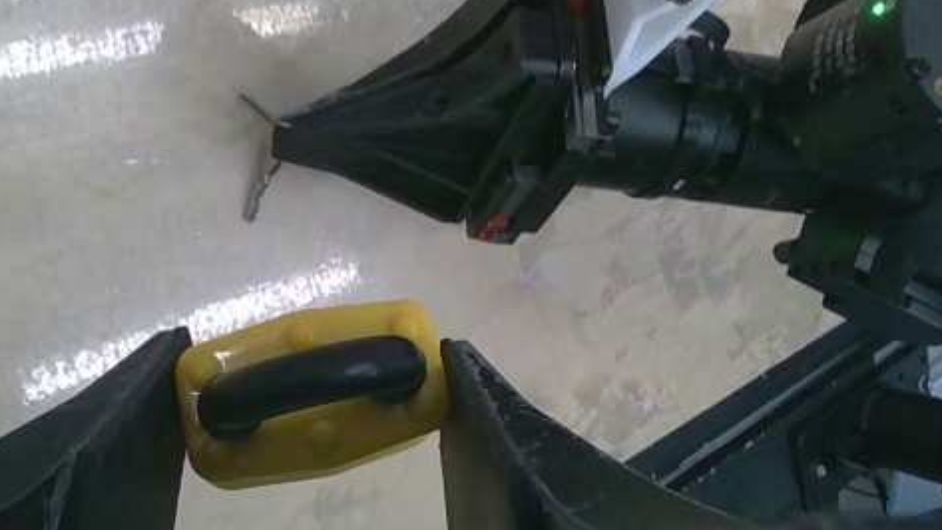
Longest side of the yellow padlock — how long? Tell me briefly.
Based on the photo, the length of the yellow padlock is estimated at 1.7 in.
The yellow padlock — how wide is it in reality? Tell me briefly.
To grasp the yellow padlock, the gripper must open about 1.0 in.
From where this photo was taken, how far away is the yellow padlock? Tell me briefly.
Relative to the camera, the yellow padlock sits at a depth of 4.6 in.
